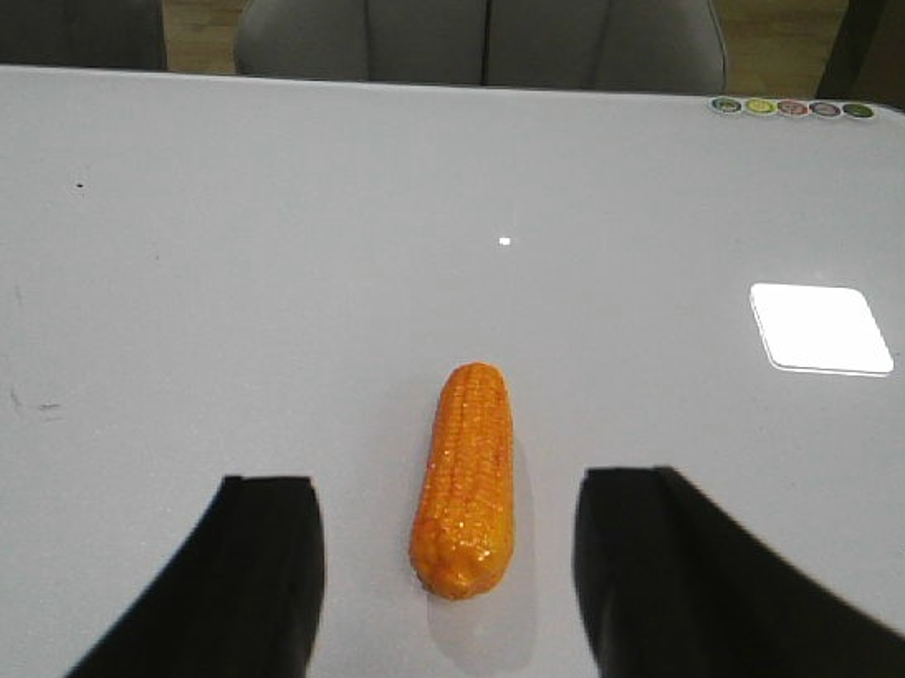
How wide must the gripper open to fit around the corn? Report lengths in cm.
4.1
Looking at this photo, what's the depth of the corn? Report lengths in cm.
35.0
